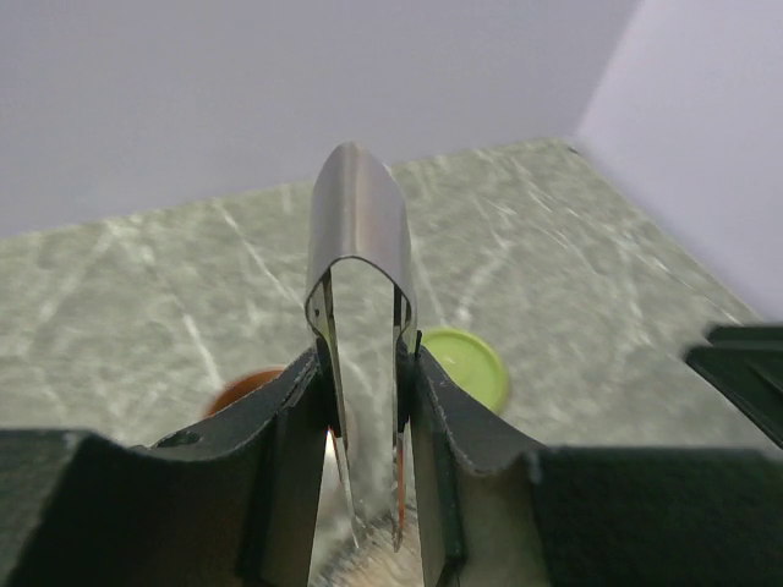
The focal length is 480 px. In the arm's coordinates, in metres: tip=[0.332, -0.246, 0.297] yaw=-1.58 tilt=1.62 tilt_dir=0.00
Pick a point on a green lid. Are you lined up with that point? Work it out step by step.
Green lid: pixel (469, 360)
Going straight down, the gripper lands at: (320, 569)
Error right in the picture ≈ 0.128 m
Error up in the picture ≈ 0.190 m
Picture right, in the arm's axes = (cos(yaw), sin(yaw)) = (cos(-1.58), sin(-1.58)) = (-0.009, -1.000)
Picture up, in the arm's axes = (-sin(yaw), cos(yaw)) = (1.000, -0.009)
Move = error right × picture right + error up × picture up = 0.128 × (-0.009, -1.000) + 0.190 × (1.000, -0.009) = (0.189, -0.130) m
New position = tip + move = (0.332, -0.246) + (0.189, -0.130) = (0.521, -0.376) m
Length of the move = √(0.189² + (-0.130)²) = 0.229 m
Lined up (within 0.02 m)? 0.229 ≥ 0.02, so no
